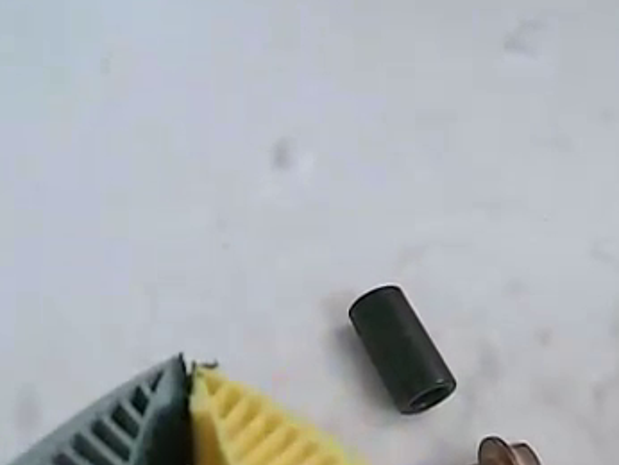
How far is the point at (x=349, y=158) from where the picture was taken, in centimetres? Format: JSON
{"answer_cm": 30.9}

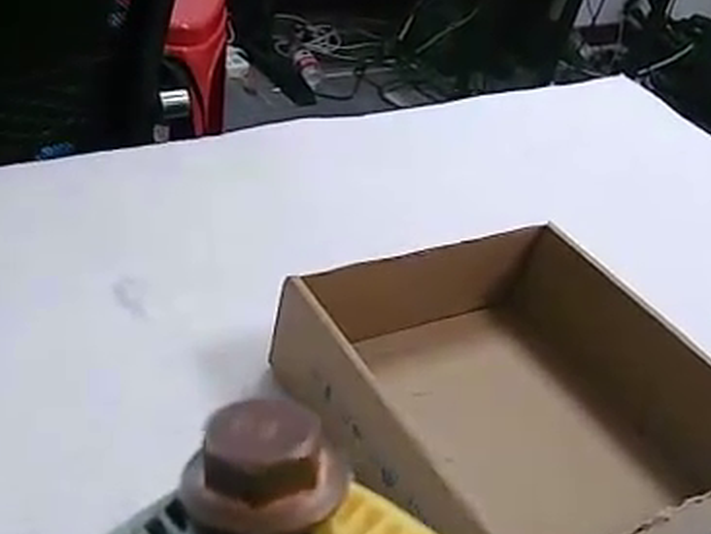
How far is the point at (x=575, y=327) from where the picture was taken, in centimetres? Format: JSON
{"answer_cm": 43.3}

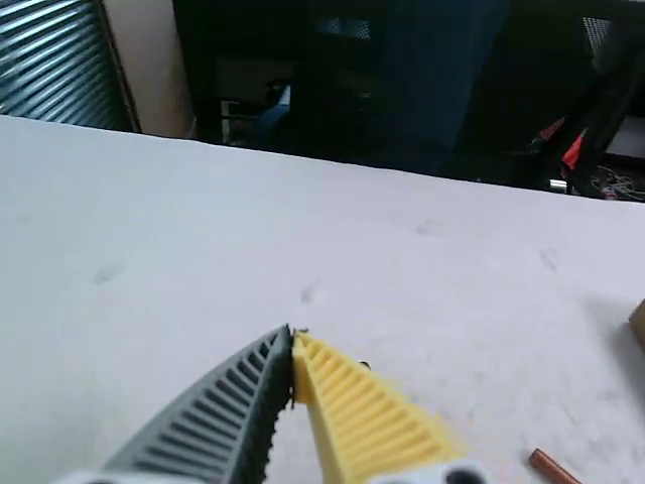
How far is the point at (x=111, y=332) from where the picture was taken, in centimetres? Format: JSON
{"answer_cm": 28.9}

